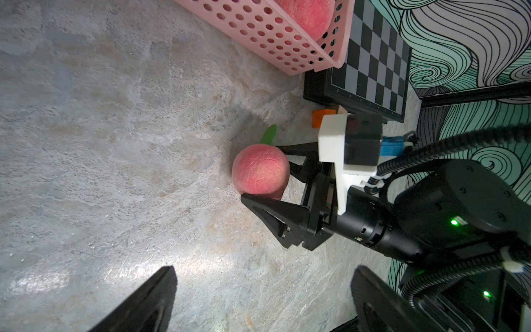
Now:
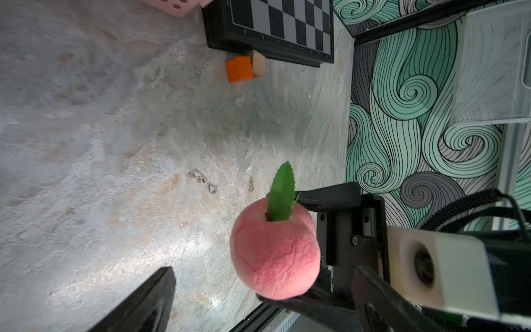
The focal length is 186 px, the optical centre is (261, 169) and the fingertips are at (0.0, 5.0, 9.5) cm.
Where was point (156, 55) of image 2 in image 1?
[269, 101]
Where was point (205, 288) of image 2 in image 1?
[255, 313]
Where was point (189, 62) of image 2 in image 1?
[288, 108]
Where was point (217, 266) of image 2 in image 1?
[268, 294]
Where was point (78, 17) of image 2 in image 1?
[231, 72]
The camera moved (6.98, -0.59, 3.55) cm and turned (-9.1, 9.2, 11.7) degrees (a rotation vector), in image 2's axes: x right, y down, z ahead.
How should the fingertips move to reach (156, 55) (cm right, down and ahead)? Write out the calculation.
In image 1: (269, 101)
Lens distortion: small
With the camera's turn undone = (269, 101) rotated by (9.1, -9.2, -11.7) degrees = (220, 67)
Shift in x = 220 - 156 = 64 px
Pixels from centre = 220 - 261 = -41 px
Depth = (focal length * move right - pixels from centre * move ahead) / shift = (186 * 6.98 - (-41) * 3.55) / 64 = (1298.28 - (-145.55)) / 64 = 1443.83 / 64 = 22.6 cm
Right of the camera: about -12.7 cm
Down from the camera: about -12.9 cm
Offset = (right, down, depth) - fingertips = (-12.7, -12.9, 22.6) - (0.0, 5.0, 9.5) = (-12.7, -17.9, 13.1) cm
Would closing now pinch that exact spot? no
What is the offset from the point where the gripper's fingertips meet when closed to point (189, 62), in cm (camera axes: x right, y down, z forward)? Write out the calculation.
In image 1: (288, 108)
Lens distortion: small
With the camera's turn undone = (288, 108) rotated by (9.1, -9.2, -11.7) degrees = (242, 72)
Shift in x = 242 - 189 = 53 px
Pixels from centre = 242 - 261 = -19 px
Depth = (focal length * move right - pixels from centre * move ahead) / shift = (186 * 6.98 - (-19) * 3.55) / 53 = (1298.28 - (-67.45)) / 53 = 1365.73 / 53 = 25.8 cm
Right of the camera: about -10.0 cm
Down from the camera: about -13.9 cm
Offset = (right, down, depth) - fingertips = (-10.0, -13.9, 25.8) - (0.0, 5.0, 9.5) = (-10.0, -18.9, 16.3) cm
Would closing now pinch that exact spot? no
